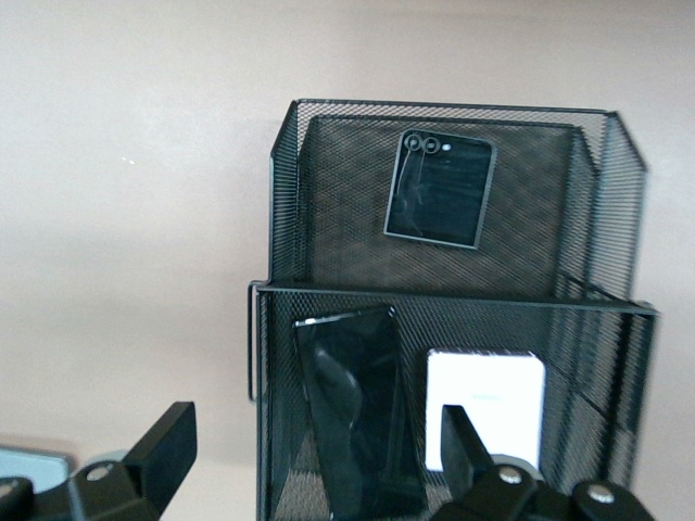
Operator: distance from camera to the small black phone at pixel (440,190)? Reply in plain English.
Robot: I'd estimate 320 mm.
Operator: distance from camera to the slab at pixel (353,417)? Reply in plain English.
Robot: I'd estimate 292 mm.
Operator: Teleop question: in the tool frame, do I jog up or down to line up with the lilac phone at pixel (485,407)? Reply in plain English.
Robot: For pointing at the lilac phone at pixel (485,407), the required vertical shift in the gripper's own frame is down.
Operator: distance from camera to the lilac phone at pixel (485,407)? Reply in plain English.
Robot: I'd estimate 278 mm.
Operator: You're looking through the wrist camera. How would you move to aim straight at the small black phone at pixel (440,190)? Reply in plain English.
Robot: 81 mm right and 96 mm up in the gripper's own frame.
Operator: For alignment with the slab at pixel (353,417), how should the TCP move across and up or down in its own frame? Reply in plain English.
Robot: Aligning the claw with the slab at pixel (353,417) in the gripper's own frame takes 14 mm right and 63 mm down.
